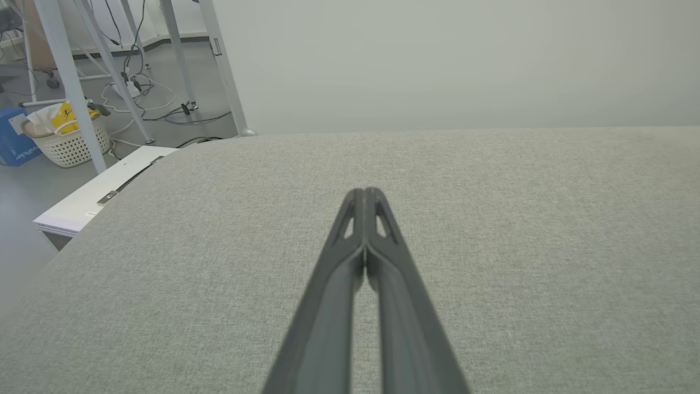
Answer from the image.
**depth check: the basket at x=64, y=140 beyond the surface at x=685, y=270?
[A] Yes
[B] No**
A

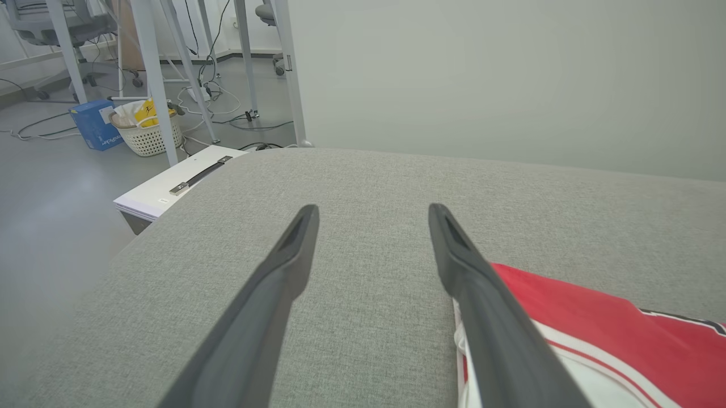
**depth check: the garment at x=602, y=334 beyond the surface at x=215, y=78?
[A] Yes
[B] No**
B

